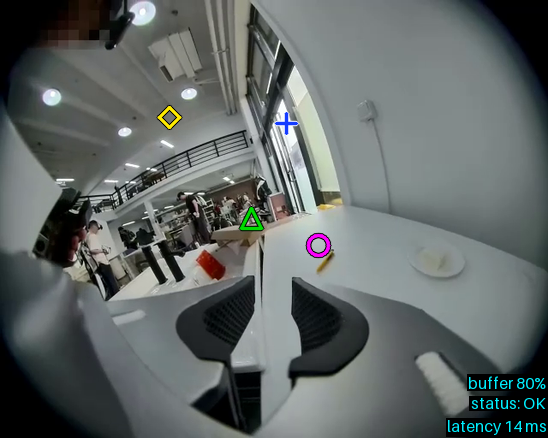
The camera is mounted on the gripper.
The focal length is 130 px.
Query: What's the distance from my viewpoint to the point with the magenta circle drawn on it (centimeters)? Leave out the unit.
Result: 46.7
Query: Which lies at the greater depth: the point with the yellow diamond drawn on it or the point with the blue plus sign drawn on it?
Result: point with the yellow diamond drawn on it
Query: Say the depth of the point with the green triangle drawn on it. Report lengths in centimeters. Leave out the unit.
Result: 405.0
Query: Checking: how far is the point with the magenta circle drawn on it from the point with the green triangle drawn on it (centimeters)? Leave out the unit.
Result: 369.1
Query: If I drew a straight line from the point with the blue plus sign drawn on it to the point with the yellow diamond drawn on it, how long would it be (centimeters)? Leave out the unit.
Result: 569.0
